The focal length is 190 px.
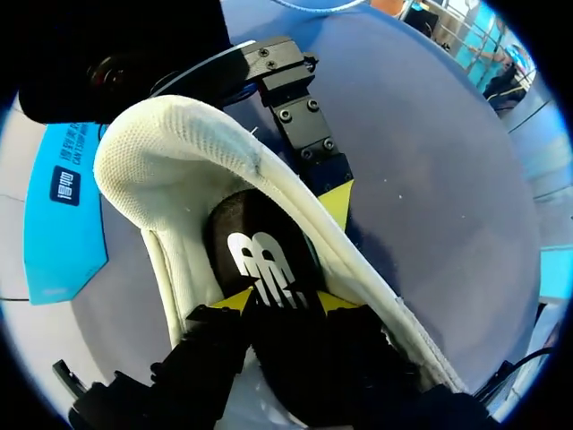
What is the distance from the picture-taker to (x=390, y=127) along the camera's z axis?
140 millimetres

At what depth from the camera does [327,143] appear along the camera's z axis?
0.079 metres

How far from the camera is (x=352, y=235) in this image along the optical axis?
13.5cm

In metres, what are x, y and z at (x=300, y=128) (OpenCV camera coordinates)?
(0.007, -0.040, 0.076)

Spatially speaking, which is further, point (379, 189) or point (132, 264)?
point (132, 264)

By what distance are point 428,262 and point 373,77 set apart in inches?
7.69

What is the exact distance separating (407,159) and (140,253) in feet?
0.917

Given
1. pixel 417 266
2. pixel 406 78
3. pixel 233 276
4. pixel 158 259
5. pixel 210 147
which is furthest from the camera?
pixel 406 78

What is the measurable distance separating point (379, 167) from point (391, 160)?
0.58 inches

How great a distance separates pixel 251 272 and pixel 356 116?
0.156 metres

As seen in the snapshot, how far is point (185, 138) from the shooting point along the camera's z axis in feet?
0.118

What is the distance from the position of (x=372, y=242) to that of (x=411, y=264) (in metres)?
0.041

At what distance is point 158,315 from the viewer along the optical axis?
148 millimetres

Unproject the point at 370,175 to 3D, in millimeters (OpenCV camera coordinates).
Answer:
(68, -35, 138)

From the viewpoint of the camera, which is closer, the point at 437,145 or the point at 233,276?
the point at 233,276

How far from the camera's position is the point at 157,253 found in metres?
0.061

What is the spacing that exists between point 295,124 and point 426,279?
15.3cm

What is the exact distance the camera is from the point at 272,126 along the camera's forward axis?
15.4cm

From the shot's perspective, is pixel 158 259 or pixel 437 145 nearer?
pixel 158 259

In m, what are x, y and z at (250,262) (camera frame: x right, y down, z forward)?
(-0.019, 0.023, 0.101)

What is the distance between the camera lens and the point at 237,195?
4.09 inches

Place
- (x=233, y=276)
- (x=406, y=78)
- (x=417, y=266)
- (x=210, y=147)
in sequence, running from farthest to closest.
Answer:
1. (x=406, y=78)
2. (x=417, y=266)
3. (x=233, y=276)
4. (x=210, y=147)

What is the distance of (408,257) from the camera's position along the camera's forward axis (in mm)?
126
